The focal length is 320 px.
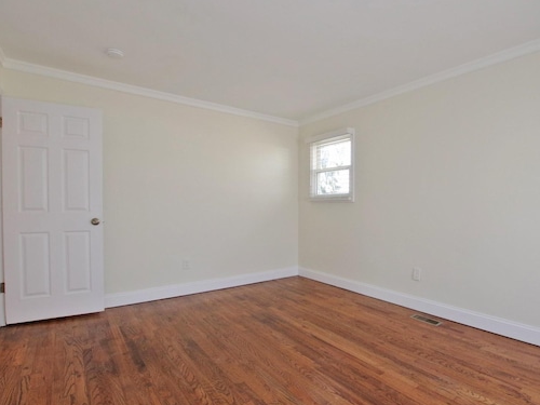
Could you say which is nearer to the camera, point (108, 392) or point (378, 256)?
point (108, 392)

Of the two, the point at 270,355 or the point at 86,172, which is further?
the point at 86,172

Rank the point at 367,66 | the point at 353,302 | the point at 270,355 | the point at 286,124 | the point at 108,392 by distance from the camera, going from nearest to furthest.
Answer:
1. the point at 108,392
2. the point at 270,355
3. the point at 367,66
4. the point at 353,302
5. the point at 286,124

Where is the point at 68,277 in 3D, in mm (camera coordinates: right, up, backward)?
(-1938, -729, -3287)

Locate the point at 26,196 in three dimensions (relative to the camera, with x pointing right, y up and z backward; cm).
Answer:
(-221, 6, -315)

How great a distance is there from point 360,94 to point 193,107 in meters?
2.03

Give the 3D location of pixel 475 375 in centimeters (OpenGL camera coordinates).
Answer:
(136, -114, -197)

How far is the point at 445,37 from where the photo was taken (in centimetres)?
238

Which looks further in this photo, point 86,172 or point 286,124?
point 286,124

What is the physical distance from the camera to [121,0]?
217 centimetres

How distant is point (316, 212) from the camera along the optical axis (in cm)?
465

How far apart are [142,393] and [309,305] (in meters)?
1.96

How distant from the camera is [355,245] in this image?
13.1 feet

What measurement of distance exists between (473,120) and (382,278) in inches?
75.7

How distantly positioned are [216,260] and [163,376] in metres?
2.15

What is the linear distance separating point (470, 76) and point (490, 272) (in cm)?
180

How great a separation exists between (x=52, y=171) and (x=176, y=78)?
4.85 ft

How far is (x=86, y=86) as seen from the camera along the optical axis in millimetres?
3496

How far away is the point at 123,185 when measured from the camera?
3.67m

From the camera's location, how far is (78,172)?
131 inches

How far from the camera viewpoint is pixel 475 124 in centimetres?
278

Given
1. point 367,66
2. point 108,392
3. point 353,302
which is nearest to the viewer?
point 108,392

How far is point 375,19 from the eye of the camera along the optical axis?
222cm
